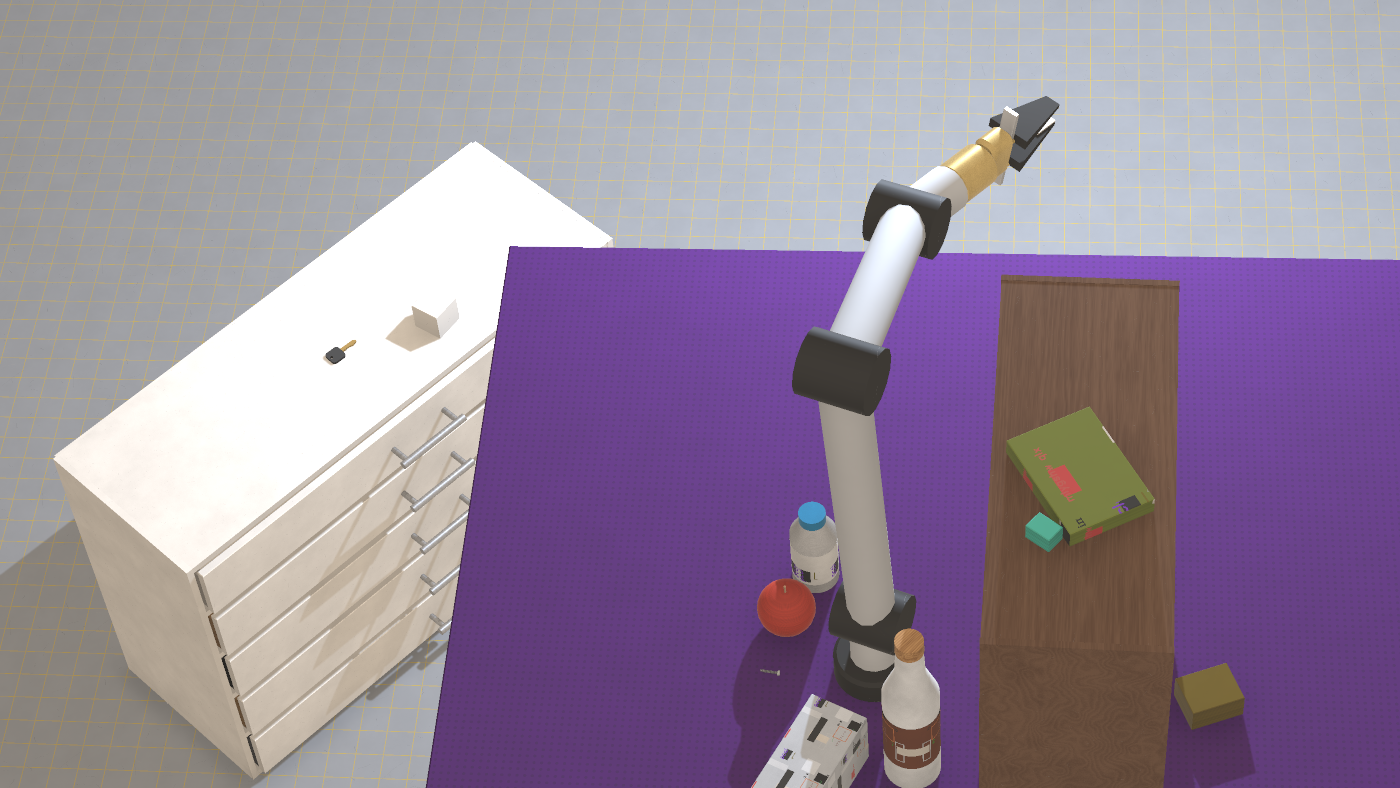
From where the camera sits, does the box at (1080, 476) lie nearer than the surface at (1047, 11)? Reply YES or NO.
YES

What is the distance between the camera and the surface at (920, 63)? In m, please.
5.23 m

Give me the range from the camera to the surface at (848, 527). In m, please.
3.21 m

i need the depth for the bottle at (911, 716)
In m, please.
3.28 m

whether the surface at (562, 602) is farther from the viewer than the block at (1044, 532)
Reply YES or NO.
YES

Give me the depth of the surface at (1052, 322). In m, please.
3.18 m

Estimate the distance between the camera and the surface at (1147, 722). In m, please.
3.02 m

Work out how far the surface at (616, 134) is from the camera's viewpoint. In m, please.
5.17 m

